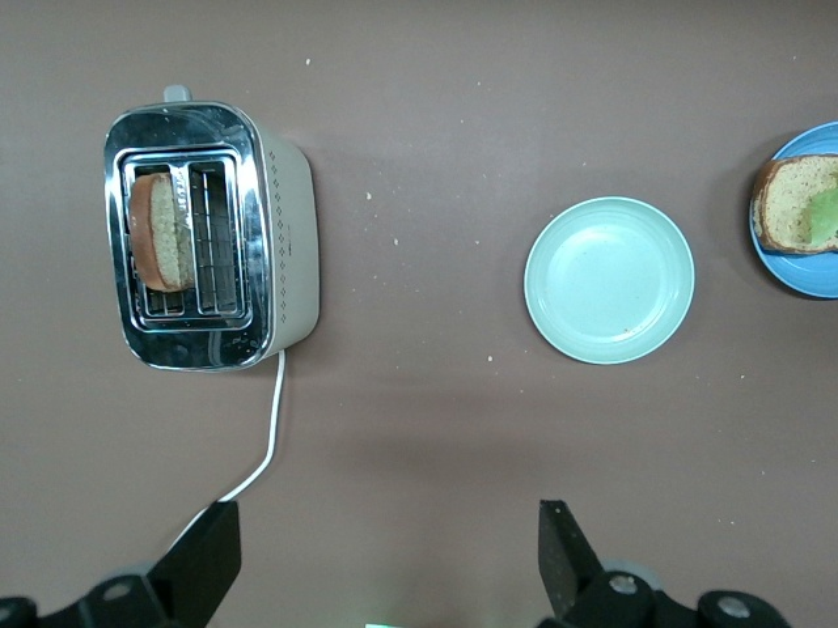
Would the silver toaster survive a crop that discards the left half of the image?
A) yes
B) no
B
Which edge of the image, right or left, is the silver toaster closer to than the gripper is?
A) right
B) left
B
